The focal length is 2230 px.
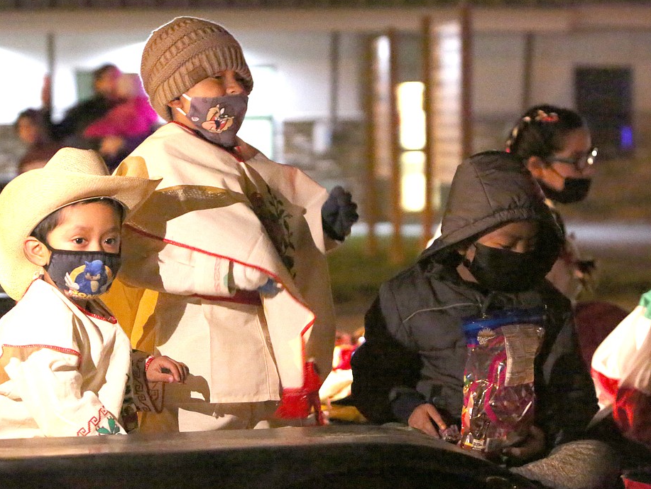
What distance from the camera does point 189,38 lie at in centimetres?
599

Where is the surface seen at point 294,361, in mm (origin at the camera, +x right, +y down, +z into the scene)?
(-80, 308, 5891)

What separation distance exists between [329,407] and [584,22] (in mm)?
26738

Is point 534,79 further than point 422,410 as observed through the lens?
Yes

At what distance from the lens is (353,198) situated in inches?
1162

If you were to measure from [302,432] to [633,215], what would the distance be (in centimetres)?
3228

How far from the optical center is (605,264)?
24038 mm

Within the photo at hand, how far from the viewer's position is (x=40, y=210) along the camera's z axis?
512cm

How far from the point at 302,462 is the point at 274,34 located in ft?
95.9

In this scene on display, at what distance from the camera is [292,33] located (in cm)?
3283

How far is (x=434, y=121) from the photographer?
1027 inches

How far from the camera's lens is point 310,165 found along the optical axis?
3073 centimetres

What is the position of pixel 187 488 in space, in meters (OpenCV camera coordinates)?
(-0.22, 0.39, 3.60)

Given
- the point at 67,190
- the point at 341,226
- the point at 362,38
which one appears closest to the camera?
the point at 67,190

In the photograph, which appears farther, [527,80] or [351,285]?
[527,80]

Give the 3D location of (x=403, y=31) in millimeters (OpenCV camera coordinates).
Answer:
(1073, -2922, 30713)

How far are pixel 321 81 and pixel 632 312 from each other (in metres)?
24.6

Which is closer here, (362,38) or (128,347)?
(128,347)

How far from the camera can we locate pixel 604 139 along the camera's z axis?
3630cm

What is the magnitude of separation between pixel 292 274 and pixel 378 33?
24182mm

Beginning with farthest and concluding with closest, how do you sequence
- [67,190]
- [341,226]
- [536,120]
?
1. [536,120]
2. [341,226]
3. [67,190]

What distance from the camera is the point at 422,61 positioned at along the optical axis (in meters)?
21.1

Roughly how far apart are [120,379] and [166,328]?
2.89ft
